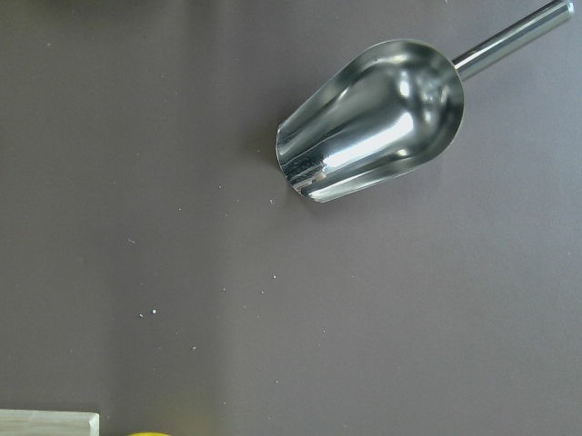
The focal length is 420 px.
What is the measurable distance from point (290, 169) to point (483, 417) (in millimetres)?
264

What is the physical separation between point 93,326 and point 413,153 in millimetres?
292

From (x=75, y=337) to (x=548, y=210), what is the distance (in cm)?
40.9

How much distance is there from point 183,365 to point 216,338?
0.035 m

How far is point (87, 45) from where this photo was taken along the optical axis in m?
0.344

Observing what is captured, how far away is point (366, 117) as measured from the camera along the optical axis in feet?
1.074

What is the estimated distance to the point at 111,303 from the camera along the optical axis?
34.3cm

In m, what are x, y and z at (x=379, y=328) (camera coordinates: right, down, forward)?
(0.073, 0.093, 0.351)

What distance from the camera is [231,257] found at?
347 mm

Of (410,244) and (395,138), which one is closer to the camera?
(395,138)

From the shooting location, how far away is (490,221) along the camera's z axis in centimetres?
35.5

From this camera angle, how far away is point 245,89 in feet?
1.142

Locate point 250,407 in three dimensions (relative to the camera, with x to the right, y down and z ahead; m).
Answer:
(-0.034, 0.157, 0.346)

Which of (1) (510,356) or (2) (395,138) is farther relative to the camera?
(1) (510,356)

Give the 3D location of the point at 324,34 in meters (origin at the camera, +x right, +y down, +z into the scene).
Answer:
(0.027, -0.153, 0.351)

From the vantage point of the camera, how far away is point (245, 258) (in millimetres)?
347

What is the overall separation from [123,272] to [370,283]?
0.669 ft

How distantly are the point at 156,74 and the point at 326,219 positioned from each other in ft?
0.603

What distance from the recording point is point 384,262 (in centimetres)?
35.2

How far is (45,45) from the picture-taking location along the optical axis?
13.48 inches
